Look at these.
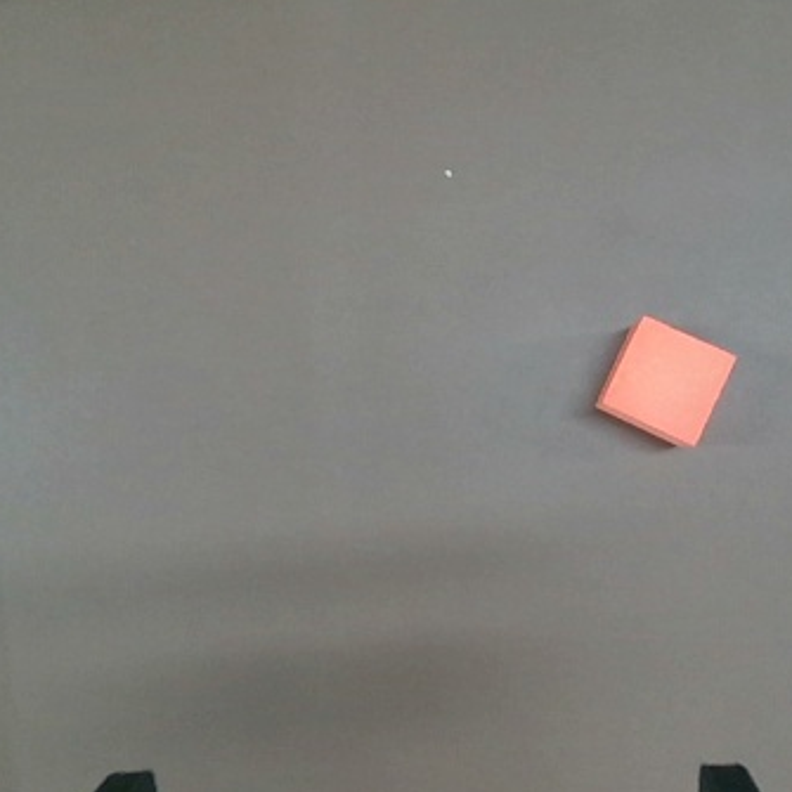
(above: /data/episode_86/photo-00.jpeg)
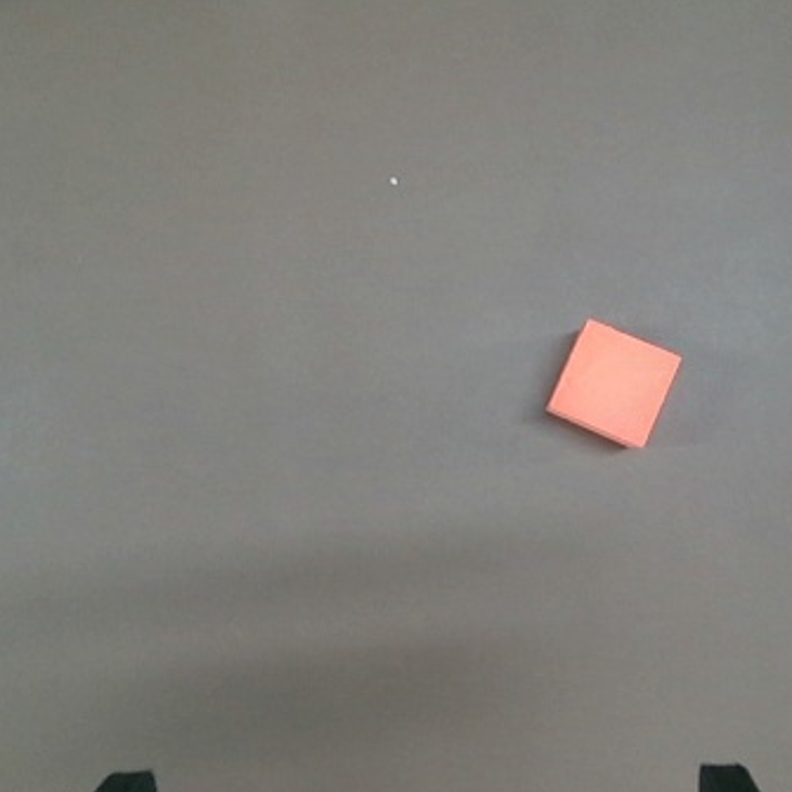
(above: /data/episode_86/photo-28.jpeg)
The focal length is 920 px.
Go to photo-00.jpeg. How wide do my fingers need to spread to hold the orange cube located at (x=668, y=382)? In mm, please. around 68 mm
